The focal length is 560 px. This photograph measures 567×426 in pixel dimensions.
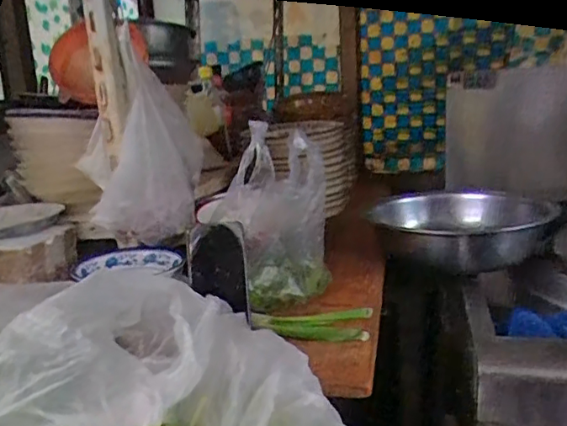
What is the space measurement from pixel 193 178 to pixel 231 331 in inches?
13.99

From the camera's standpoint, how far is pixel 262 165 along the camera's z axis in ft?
2.724

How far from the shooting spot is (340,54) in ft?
5.468

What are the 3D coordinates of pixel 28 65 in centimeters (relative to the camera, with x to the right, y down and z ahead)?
(-54.7, -31.7, 119.2)

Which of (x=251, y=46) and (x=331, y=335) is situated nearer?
(x=331, y=335)

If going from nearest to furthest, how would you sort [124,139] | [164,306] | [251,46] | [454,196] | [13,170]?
1. [164,306]
2. [124,139]
3. [13,170]
4. [454,196]
5. [251,46]

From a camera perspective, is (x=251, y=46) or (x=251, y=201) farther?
(x=251, y=46)

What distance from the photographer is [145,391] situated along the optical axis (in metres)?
0.443

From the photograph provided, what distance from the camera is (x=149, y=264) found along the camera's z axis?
2.660 feet

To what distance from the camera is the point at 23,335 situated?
0.446m

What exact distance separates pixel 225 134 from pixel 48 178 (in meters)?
0.681

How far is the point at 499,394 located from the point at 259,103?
54.34 inches

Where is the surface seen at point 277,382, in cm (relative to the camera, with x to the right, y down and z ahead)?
(-0.6, 16.0, 52.6)

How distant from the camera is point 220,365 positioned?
0.541 meters

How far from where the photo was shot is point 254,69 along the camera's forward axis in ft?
5.960

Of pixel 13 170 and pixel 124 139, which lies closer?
pixel 124 139

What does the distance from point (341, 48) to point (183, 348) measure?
1309mm

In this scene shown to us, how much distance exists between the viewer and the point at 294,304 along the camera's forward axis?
31.68 inches

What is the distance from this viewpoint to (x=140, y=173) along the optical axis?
78.3cm

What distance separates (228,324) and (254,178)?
27.8 centimetres

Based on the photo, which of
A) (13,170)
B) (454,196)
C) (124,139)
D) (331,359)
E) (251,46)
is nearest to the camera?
(331,359)

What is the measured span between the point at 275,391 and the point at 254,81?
1.461m

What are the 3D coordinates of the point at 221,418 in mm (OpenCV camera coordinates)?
(-54, 181, 489)
